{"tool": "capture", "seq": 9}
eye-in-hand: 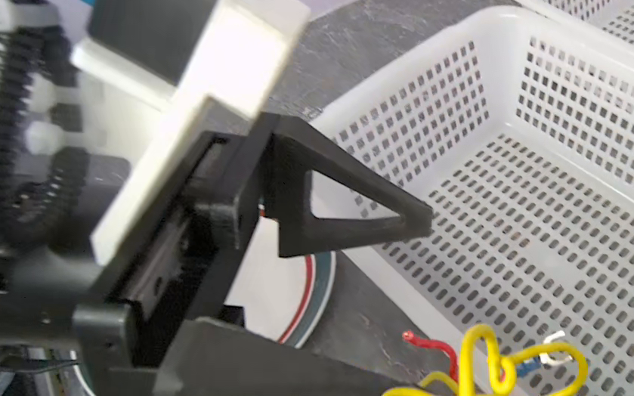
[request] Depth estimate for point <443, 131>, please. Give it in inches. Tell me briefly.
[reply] Somewhere near 17.9 in.
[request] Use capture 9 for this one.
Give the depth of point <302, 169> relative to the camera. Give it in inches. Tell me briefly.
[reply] It's about 9.5 in away.
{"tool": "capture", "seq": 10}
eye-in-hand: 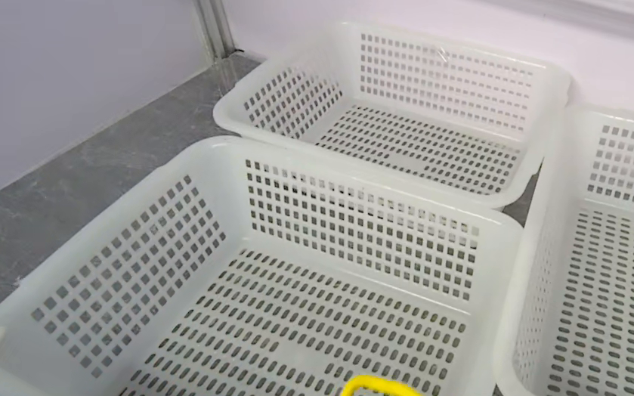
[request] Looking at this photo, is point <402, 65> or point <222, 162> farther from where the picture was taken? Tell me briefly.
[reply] Farther: point <402, 65>
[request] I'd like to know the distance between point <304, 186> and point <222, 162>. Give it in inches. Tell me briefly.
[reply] Estimated: 3.5 in.
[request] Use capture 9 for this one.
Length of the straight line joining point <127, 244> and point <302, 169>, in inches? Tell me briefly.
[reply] 3.3 in
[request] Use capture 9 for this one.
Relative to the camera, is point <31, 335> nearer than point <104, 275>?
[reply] no
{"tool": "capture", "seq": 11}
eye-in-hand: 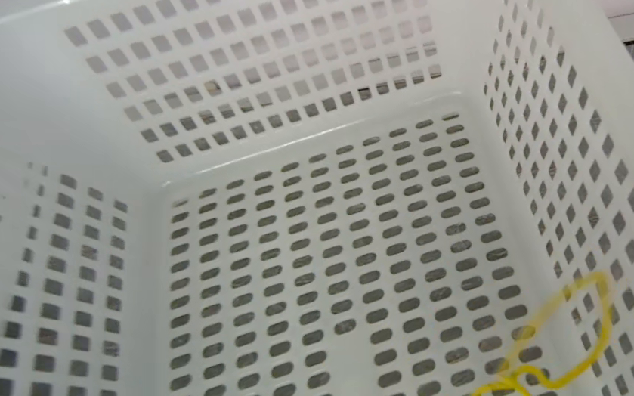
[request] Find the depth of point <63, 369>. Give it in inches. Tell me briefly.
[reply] Estimated at 9.6 in.
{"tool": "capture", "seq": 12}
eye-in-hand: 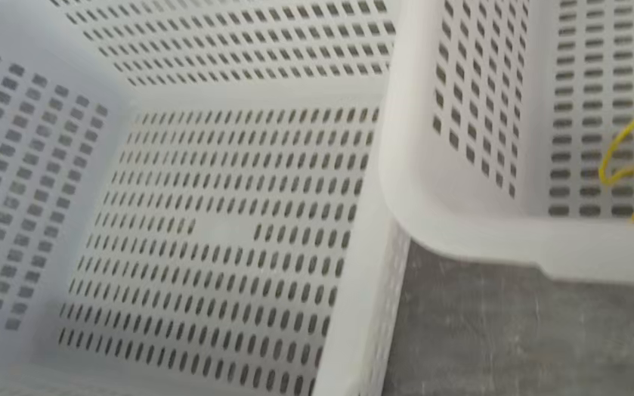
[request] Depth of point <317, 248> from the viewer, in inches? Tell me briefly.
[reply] Roughly 12.6 in.
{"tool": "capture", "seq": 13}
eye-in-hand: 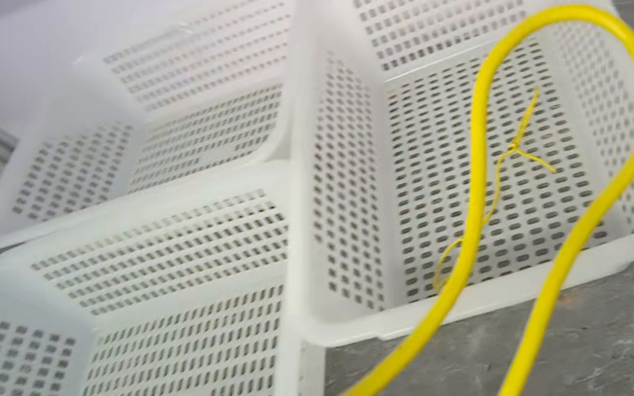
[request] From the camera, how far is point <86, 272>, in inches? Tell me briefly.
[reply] Point <86, 272> sits about 22.0 in away.
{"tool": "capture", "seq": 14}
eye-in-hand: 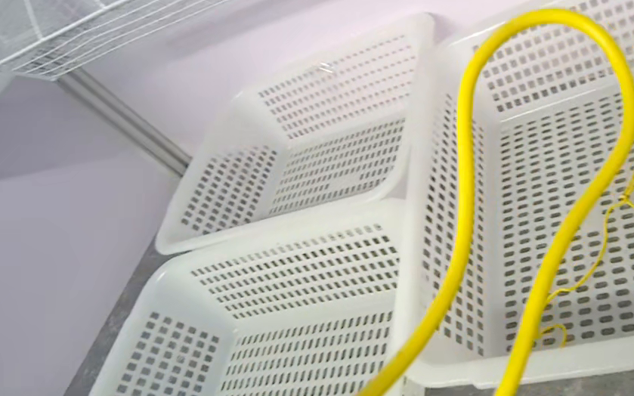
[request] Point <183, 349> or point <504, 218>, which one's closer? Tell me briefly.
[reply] point <504, 218>
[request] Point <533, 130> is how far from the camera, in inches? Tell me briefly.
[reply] 19.8 in, roughly.
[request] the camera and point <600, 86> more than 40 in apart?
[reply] no
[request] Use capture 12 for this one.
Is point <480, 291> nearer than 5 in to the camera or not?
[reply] no
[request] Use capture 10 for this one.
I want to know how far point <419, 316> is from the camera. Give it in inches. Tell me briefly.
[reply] 18.9 in or so.
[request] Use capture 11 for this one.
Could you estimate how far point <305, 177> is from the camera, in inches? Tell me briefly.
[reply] Point <305, 177> sits about 11.6 in away.
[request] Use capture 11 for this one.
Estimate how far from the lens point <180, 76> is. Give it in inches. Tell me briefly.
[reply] Approximately 11.3 in.
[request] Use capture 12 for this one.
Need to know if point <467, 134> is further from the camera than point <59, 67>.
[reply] no
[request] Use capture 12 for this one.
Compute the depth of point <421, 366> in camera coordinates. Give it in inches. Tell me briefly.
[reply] I'd say 10.4 in.
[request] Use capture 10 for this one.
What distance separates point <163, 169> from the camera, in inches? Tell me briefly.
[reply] 21.0 in.
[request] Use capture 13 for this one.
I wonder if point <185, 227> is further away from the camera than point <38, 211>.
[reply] no
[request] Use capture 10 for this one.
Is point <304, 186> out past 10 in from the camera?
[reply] yes
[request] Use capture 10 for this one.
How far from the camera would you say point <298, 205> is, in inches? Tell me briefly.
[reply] It's roughly 21.1 in from the lens.
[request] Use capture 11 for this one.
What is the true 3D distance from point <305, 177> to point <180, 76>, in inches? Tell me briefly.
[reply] roughly 3.0 in
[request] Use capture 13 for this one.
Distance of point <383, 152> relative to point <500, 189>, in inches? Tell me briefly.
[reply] 5.2 in
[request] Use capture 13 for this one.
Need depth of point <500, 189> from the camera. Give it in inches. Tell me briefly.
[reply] 16.5 in or so.
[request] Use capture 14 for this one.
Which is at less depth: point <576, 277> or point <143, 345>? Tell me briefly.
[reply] Point <576, 277> is closer to the camera.
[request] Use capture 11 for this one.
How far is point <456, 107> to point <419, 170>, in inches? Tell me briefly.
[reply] 1.7 in or so.
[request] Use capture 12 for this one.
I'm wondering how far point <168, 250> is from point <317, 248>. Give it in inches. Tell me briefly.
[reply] The distance is about 4.6 in.
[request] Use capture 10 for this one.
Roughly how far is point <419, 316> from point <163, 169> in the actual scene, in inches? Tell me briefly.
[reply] I get 10.7 in.
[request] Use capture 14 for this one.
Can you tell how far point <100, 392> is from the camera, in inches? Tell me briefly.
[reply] Its depth is about 22.3 in.
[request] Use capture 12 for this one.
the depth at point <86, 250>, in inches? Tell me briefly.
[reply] Point <86, 250> sits about 17.2 in away.
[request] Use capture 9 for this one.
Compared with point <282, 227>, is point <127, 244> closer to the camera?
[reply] yes
